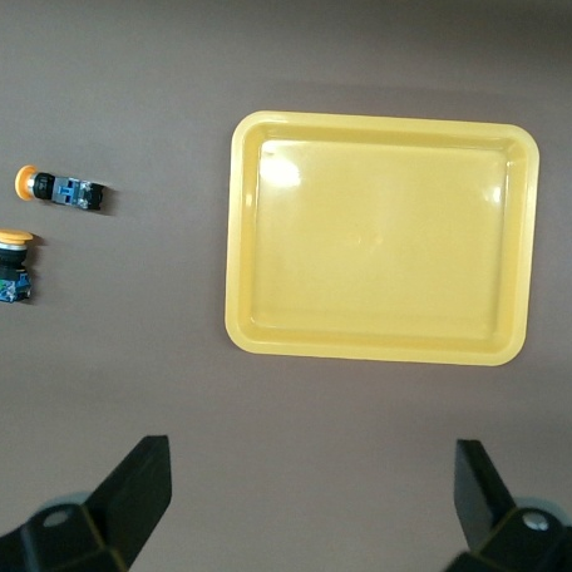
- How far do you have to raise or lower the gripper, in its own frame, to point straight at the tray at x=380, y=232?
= 6.0 cm up
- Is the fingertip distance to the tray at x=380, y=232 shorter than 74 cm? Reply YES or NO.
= YES
